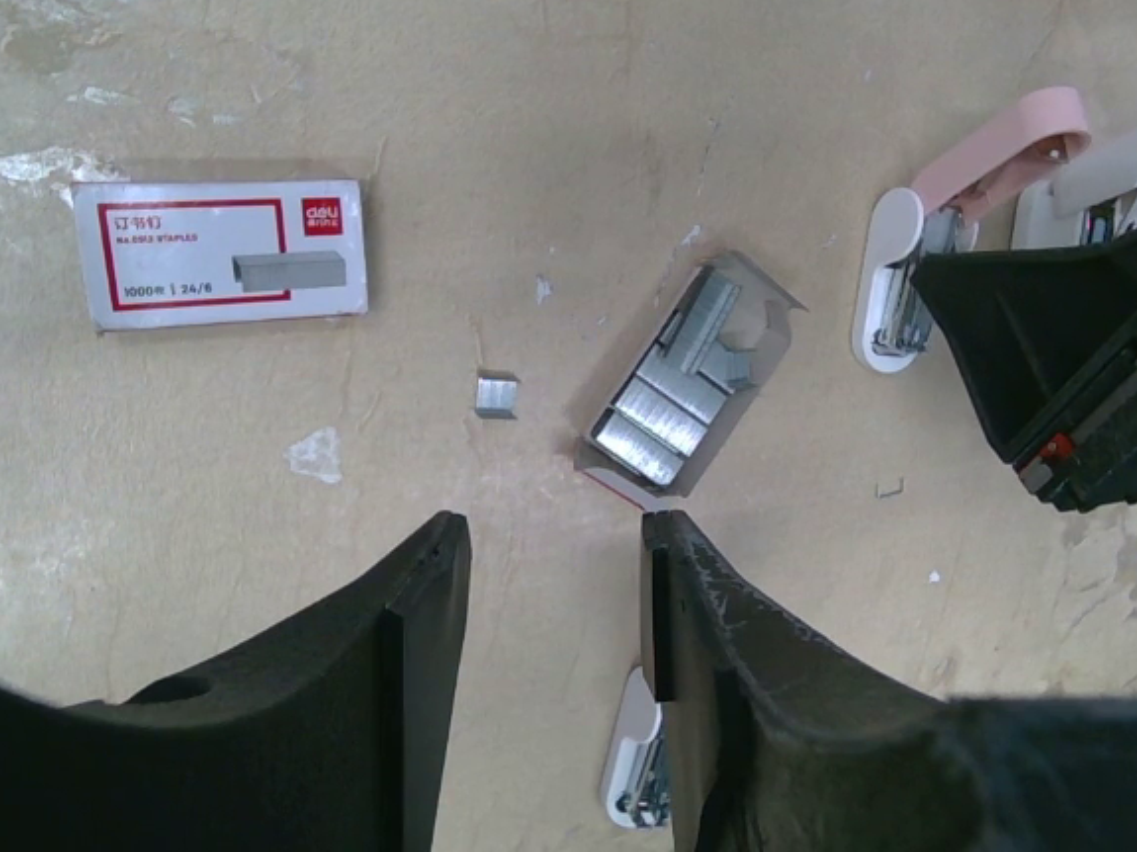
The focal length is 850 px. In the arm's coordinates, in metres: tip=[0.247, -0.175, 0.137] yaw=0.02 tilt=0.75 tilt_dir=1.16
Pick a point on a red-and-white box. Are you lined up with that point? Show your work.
Red-and-white box: at (204, 254)
Going straight down, the gripper lands at: (435, 404)
Error right in the image ≈ -0.061 m
Error up in the image ≈ 0.046 m
Image right, in the arm's axes = (cos(yaw), sin(yaw)) = (cos(0.02), sin(0.02)) = (1.000, 0.020)
Image up, in the arm's axes = (-sin(yaw), cos(yaw)) = (-0.020, 1.000)
Move = error right * image right + error up * image up = -0.061 * (1.000, 0.020) + 0.046 * (-0.020, 1.000) = (-0.062, 0.045) m
Goal = tip + move = (0.247, -0.175) + (-0.062, 0.045) = (0.185, -0.130) m
Length of the move = sqrt((-0.062)^2 + 0.045^2) = 0.077 m
Lined up (within 0.02 m)? 0.077 >= 0.02, so no
